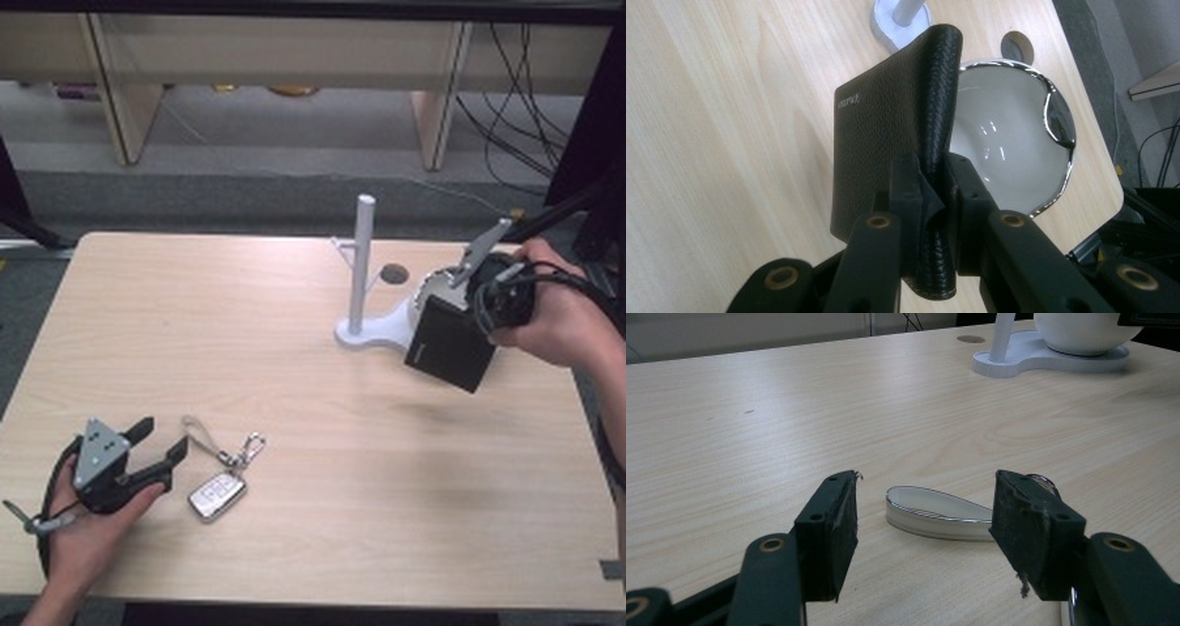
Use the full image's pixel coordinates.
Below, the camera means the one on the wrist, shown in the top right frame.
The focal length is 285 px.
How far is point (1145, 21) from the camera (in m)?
1.427
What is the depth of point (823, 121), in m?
0.256
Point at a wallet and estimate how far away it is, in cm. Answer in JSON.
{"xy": [887, 131], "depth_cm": 13.4}
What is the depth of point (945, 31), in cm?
10.2
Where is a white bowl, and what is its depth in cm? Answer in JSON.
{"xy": [1012, 143], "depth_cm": 24.8}
